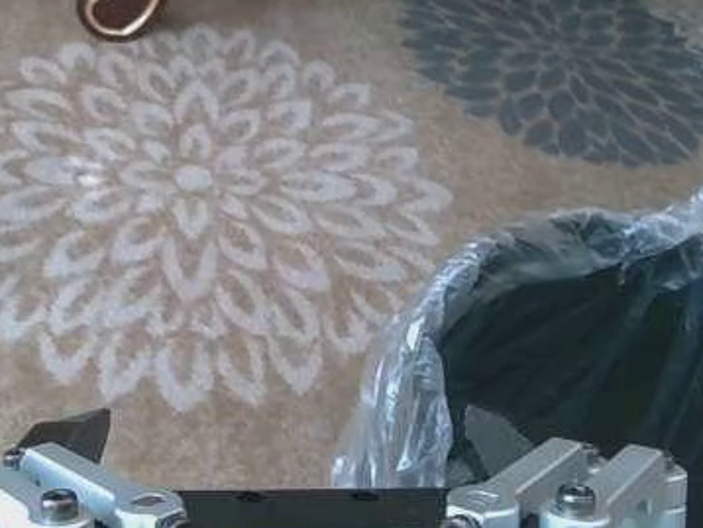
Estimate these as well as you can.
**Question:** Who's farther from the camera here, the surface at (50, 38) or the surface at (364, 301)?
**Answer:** the surface at (50, 38)

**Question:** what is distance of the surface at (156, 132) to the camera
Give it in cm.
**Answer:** 68.1 cm

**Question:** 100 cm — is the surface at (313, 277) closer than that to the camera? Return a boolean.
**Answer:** true

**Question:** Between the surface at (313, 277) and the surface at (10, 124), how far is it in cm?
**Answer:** 30.1 cm

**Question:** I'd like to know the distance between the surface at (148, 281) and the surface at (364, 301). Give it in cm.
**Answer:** 16.9 cm

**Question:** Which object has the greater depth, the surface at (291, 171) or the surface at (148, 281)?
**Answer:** the surface at (291, 171)

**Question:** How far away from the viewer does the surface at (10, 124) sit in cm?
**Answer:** 64.6 cm

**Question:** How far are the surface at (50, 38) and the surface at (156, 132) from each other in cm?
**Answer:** 16.8 cm

